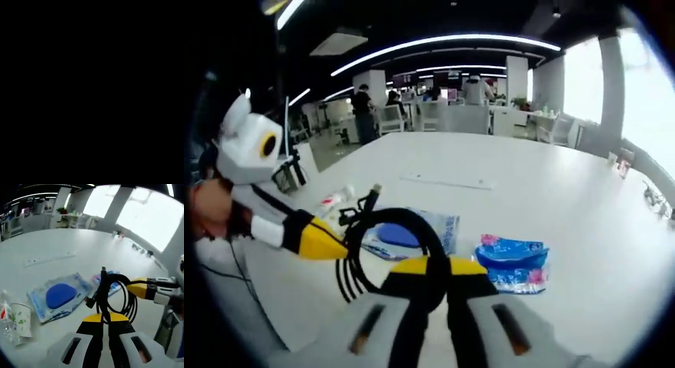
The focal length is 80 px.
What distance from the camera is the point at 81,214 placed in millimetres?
2505

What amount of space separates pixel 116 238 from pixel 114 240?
15.0 centimetres

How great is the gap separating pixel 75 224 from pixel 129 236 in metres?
1.710

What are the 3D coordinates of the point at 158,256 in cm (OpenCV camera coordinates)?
(165.5, -52.8, 150.7)

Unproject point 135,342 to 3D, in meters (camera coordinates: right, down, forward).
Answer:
(0.033, 0.054, 0.042)

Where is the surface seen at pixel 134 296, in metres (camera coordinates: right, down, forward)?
(0.095, 0.045, 0.160)

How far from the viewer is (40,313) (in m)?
0.182

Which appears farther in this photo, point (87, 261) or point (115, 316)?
point (87, 261)

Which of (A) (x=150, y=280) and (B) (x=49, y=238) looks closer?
(A) (x=150, y=280)

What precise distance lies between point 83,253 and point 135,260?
48.9 centimetres

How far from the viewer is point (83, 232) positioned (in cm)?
82.7

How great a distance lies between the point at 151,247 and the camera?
161.8 centimetres

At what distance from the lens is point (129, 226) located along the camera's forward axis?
191.9cm

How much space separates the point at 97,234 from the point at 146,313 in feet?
3.068

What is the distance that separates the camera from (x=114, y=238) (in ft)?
3.330

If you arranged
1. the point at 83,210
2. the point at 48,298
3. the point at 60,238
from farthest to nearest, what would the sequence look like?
the point at 83,210 → the point at 60,238 → the point at 48,298

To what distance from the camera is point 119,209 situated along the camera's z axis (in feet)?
6.288

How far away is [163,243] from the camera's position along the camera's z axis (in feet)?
4.225

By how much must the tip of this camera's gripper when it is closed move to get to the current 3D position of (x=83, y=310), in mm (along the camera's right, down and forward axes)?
(-44, 53, 123)

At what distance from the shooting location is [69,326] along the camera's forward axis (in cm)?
19.6

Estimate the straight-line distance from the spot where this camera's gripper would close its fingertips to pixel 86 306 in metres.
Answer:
0.145

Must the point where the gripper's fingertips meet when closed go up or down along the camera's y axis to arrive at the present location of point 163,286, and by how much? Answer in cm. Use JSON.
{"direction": "up", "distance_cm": 3.0}

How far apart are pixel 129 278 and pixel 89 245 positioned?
0.371m

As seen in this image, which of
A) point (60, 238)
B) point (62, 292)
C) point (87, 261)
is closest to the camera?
point (62, 292)

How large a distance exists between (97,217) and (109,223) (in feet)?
2.404

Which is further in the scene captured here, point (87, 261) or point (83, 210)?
point (83, 210)

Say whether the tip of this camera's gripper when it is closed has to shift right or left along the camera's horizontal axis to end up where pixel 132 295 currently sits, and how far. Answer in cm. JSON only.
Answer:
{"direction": "right", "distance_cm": 7.3}
